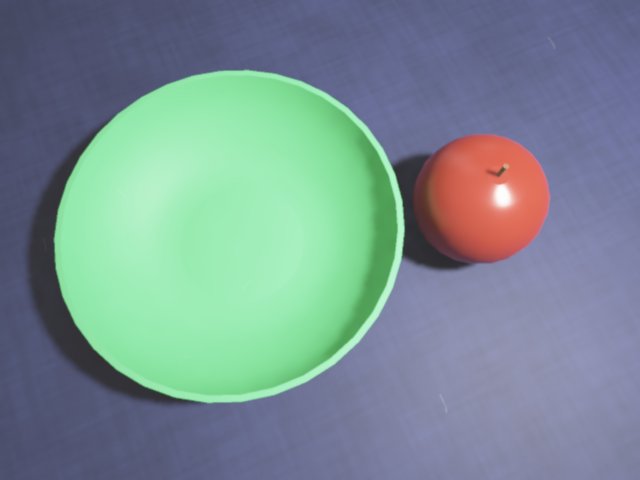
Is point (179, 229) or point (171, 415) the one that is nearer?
point (171, 415)

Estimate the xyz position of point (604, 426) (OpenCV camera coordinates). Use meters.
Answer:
(0.154, 0.101, 0.267)

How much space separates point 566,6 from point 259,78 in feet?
0.75

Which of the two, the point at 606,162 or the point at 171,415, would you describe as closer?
the point at 171,415

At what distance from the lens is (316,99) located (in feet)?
0.91

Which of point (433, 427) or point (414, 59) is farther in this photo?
point (414, 59)

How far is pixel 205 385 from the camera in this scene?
0.791 feet

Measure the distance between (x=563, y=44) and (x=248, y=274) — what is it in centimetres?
26.4

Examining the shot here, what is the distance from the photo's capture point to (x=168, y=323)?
0.893ft

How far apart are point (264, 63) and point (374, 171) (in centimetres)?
12.3

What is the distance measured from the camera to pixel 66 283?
246 mm

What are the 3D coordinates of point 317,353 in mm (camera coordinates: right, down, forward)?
(-1, 57, 249)

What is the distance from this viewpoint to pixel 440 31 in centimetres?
34.1

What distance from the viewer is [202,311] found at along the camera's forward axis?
0.28 metres

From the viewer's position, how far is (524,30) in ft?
1.12

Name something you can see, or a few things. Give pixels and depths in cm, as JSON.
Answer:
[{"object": "bowl", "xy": [229, 236], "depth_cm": 29.5}]

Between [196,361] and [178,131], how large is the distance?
0.14 metres

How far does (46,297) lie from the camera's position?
28.9 cm
